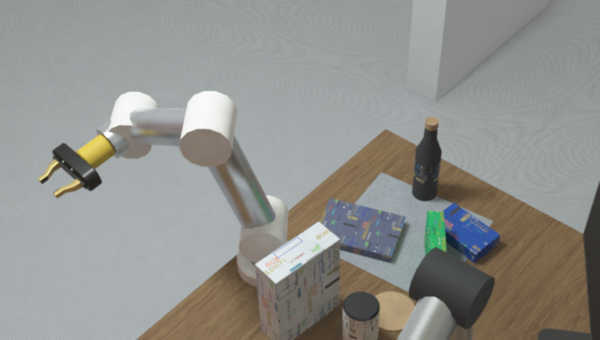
For this image, determine the depth of the box near 298,283. (in m) about 1.69 m
what is distance of the bottle near 427,163 to the camera
(in m) about 1.98 m
Depth estimate for the spot at 247,274, please. (in m) about 1.88 m
What's the depth to the book near 364,229 (m)? about 1.98 m
Tell me how far into the scene the spot at 337,122 sits, measured from the camera. (in m) about 3.28 m
The spot at 573,167 further away than the spot at 204,323? Yes or no? yes
